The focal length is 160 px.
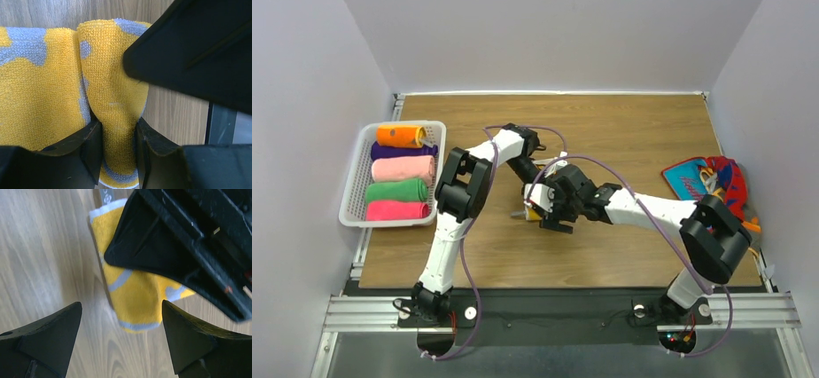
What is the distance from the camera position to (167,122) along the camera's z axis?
0.719 ft

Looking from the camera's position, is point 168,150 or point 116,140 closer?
point 168,150

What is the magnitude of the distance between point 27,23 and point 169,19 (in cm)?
8.9

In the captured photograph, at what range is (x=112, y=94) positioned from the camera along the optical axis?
0.113m

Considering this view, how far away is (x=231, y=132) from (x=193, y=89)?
1.331 ft

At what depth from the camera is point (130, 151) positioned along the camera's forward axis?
126 millimetres

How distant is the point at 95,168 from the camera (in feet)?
0.375

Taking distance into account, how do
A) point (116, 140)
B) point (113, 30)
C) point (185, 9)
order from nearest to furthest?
1. point (185, 9)
2. point (113, 30)
3. point (116, 140)

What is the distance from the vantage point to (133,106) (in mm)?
121

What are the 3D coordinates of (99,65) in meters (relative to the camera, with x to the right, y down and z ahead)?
(-0.017, -0.019, 0.105)

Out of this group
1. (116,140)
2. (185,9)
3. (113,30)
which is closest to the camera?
(185,9)

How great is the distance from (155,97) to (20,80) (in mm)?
138

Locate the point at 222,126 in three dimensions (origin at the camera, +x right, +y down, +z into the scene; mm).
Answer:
(205, 68, 347)

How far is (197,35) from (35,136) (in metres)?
0.114

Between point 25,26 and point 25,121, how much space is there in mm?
61

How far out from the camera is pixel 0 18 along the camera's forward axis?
9.5 centimetres

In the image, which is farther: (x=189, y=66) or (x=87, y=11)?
(x=87, y=11)

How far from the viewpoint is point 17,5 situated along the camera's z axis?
99 mm

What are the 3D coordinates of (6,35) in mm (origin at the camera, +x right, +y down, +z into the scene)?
(-68, -33, 93)

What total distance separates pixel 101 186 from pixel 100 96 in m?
0.104

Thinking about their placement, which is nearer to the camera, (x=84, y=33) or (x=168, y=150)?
(x=168, y=150)

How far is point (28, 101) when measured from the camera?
0.104 metres

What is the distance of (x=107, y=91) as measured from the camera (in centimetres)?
11.2
